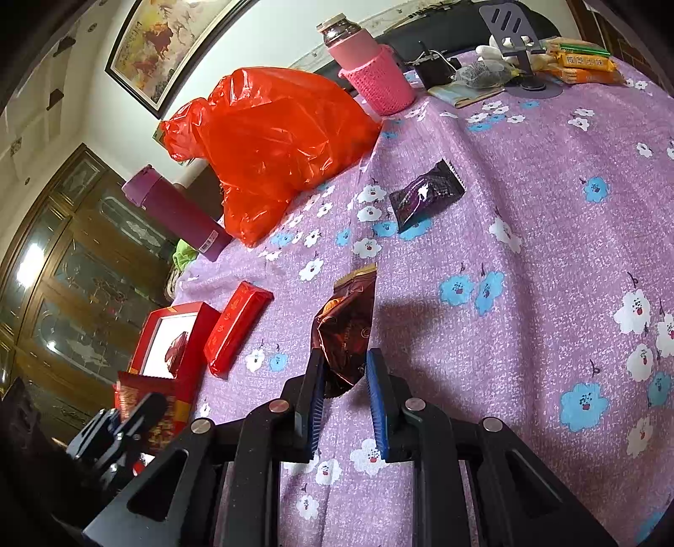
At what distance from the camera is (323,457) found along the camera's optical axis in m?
0.133

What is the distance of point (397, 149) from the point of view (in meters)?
0.250

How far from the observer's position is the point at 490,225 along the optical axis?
0.415 ft

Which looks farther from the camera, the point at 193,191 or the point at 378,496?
the point at 193,191

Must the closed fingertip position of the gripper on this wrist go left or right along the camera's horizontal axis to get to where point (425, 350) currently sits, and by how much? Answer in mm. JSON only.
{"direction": "right", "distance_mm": 44}

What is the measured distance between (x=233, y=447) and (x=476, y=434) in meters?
0.078

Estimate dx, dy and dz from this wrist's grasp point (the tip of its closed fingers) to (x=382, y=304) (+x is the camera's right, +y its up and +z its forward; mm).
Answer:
(24, 26, 39)

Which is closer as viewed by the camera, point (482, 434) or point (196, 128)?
point (482, 434)

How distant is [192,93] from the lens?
4.436 feet

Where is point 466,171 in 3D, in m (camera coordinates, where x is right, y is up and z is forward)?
(0.090, 0.086, 0.161)

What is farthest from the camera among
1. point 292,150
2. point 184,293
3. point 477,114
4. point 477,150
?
point 184,293

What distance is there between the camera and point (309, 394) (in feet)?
0.284

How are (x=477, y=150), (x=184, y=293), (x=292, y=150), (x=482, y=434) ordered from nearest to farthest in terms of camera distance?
(x=482, y=434), (x=477, y=150), (x=292, y=150), (x=184, y=293)

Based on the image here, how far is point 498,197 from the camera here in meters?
0.142

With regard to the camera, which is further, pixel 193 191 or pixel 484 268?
pixel 193 191

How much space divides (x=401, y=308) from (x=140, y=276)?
3442 millimetres

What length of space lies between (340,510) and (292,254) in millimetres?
227

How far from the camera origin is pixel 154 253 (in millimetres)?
2659

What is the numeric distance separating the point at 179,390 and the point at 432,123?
413 millimetres

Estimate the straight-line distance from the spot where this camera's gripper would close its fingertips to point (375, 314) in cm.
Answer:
4.8

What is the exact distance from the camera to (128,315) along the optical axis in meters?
2.285

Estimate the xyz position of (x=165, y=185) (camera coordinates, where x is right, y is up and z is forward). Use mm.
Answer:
(-289, 168, 324)

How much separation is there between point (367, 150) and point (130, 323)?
130.34 inches

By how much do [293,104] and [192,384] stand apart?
352 millimetres

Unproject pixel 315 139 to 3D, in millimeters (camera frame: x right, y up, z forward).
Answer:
(-34, 178, 271)

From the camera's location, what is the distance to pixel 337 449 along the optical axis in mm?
131

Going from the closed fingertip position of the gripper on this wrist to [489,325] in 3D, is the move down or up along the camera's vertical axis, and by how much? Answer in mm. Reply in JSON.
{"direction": "up", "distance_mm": 19}
